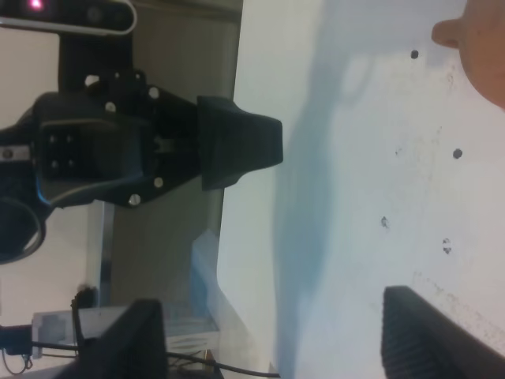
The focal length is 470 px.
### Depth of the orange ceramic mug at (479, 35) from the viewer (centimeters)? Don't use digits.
Twenty-seven centimetres.

